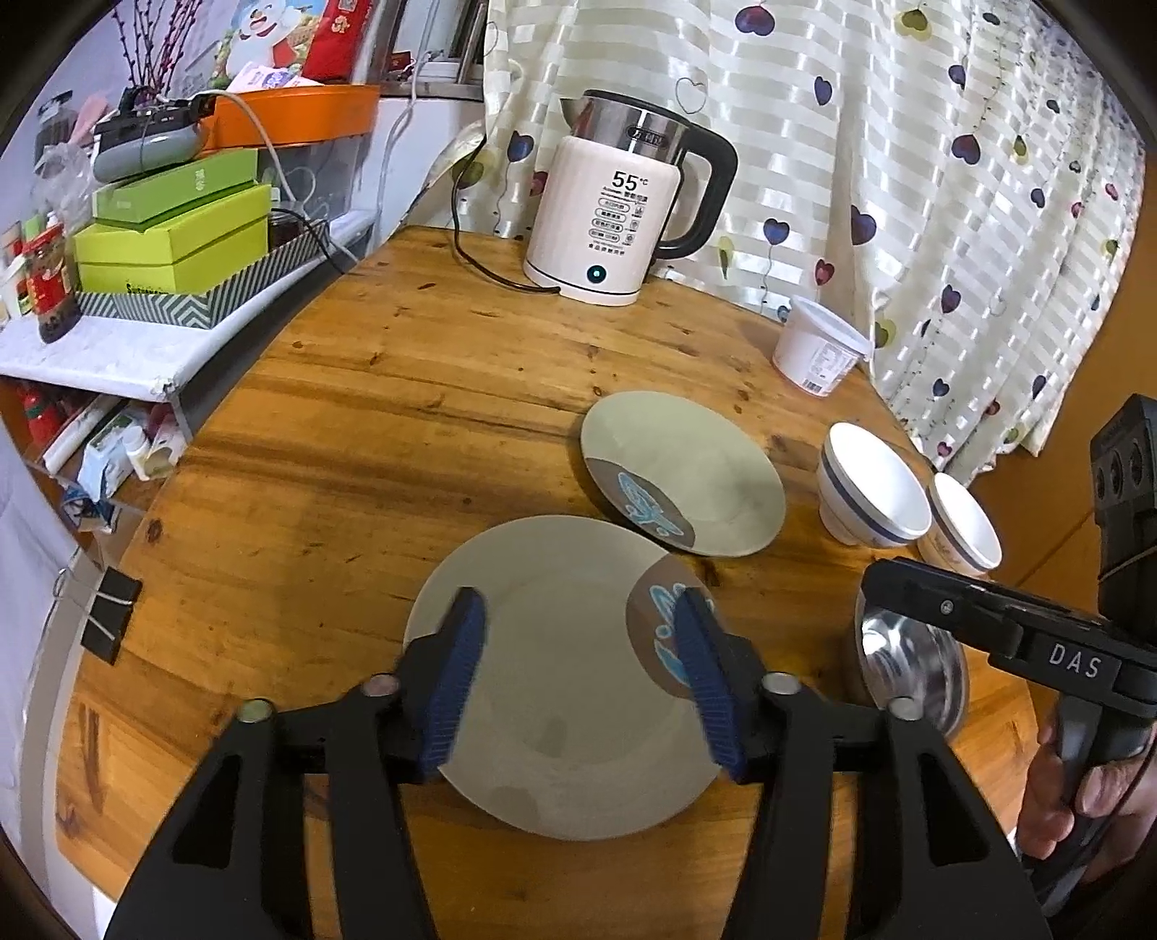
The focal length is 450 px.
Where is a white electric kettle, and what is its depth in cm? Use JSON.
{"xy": [622, 210], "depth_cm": 38.9}
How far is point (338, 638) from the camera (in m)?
0.171
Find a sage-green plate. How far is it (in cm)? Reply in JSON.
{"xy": [565, 695], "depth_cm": 18.0}
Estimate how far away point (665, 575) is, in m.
0.218
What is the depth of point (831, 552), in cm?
29.6
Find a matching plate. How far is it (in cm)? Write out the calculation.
Location: (695, 471)
Endpoints: (585, 415), (779, 531)
Size in the image = sqrt((779 - 585)^2 + (531 - 415)^2) = 226 px
Physical size ≈ 14.9 cm
Distance from the camera = focal length * physical size / size in the image = 450 * 14.9 / 226 = 29.7 cm
